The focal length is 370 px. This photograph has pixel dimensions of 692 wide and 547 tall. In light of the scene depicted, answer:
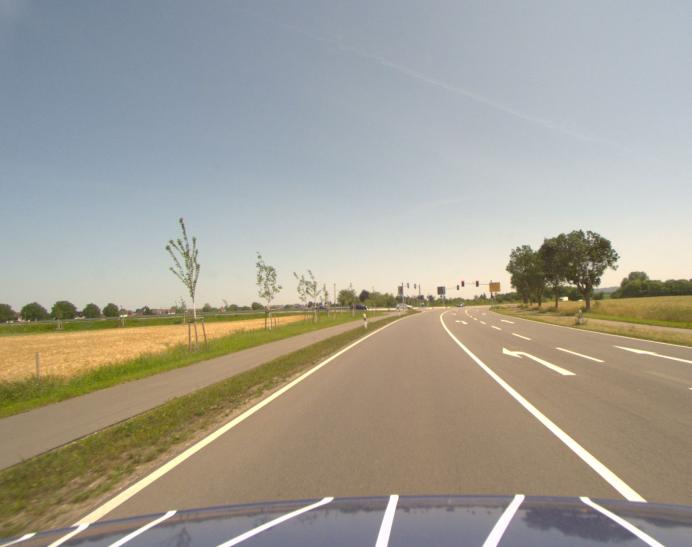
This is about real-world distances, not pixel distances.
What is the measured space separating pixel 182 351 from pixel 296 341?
6036 millimetres

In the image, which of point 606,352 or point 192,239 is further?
point 192,239

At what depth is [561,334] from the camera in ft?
55.1

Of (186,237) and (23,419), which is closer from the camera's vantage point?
(23,419)

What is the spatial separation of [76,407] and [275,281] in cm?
1967

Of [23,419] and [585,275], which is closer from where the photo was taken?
[23,419]

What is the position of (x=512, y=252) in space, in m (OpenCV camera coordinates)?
(31.55, -3.98, 67.12)

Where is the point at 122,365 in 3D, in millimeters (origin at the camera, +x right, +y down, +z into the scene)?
(-7702, 3277, 13947)

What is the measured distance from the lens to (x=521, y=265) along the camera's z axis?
67687 millimetres

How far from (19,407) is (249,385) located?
20.2ft

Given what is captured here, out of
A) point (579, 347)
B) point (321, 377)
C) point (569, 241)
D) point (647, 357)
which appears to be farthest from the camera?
point (569, 241)

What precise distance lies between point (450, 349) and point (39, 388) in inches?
469

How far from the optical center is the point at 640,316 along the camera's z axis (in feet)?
88.1

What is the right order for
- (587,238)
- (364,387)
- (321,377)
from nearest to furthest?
(364,387) → (321,377) → (587,238)

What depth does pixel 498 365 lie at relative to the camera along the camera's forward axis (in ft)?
30.1

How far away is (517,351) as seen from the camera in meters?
11.7

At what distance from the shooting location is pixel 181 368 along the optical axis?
46.4ft

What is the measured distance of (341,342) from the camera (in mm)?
16499

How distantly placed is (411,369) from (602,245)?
3907cm

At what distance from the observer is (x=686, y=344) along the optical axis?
11.2 meters

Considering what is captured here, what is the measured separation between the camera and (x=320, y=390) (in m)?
7.26

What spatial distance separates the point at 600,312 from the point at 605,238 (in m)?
8.53

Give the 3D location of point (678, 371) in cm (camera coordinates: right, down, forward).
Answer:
(754, 220, 731)
